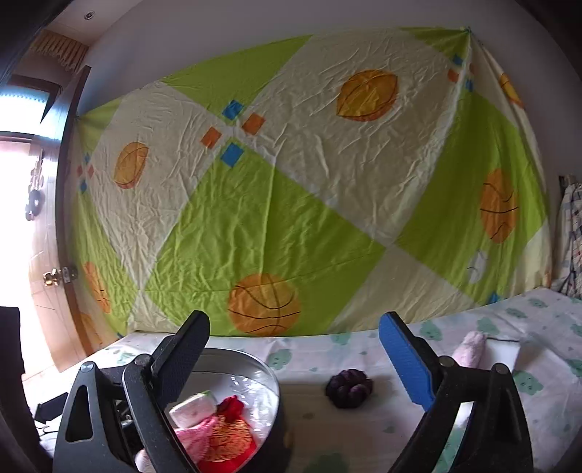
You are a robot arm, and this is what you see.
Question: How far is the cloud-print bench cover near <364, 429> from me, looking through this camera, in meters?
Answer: 0.179m

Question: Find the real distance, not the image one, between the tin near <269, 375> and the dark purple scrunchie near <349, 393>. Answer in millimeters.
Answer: 100mm

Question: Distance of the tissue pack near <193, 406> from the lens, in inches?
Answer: 6.9in

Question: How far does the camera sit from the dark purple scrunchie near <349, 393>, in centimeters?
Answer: 22.5cm

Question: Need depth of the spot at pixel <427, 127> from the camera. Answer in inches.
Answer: 12.7in

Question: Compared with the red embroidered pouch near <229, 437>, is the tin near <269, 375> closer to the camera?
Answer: Nope

